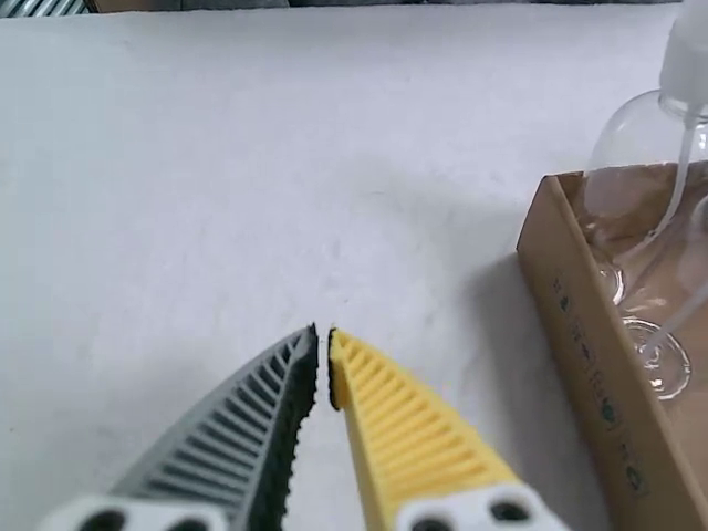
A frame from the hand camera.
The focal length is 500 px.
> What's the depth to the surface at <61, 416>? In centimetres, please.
20.9
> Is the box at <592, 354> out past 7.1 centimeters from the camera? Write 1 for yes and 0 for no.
1
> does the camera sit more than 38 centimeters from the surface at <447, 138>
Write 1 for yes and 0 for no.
0
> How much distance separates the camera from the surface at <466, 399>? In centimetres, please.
19.9
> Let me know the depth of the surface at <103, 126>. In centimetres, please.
32.3
